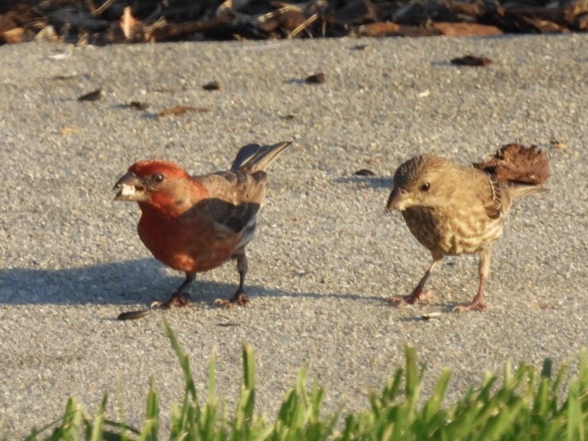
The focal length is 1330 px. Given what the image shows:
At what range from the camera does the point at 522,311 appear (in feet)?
22.9

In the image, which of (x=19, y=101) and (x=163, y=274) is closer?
(x=163, y=274)

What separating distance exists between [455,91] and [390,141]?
1.08 meters

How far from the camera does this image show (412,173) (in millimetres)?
7023

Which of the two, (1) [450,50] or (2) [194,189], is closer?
(2) [194,189]

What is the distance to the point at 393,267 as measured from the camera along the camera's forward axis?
7.67 m

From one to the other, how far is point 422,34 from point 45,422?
6646 millimetres

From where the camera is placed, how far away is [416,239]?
7859 mm

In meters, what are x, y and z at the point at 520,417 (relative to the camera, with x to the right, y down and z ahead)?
(0.78, 0.68, 4.62)

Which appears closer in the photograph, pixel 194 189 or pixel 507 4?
pixel 194 189

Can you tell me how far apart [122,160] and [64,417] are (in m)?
4.73

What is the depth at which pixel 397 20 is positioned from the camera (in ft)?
38.2

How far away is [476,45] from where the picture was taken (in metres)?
11.1

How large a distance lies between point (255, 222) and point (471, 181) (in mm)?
1250

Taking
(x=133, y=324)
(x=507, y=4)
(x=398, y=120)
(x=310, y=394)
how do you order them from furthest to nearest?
(x=507, y=4) > (x=398, y=120) > (x=133, y=324) > (x=310, y=394)

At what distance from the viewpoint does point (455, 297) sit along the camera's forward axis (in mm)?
7312

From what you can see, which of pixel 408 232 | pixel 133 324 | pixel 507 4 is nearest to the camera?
pixel 133 324

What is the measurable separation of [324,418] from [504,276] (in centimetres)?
265

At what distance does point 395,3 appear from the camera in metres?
11.8

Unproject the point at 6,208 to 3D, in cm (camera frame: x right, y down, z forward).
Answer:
(-181, -8, 837)

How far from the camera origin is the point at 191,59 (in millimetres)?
10953

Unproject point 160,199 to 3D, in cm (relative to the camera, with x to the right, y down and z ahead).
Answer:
(-71, -11, 712)

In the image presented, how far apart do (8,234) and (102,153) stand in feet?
4.74
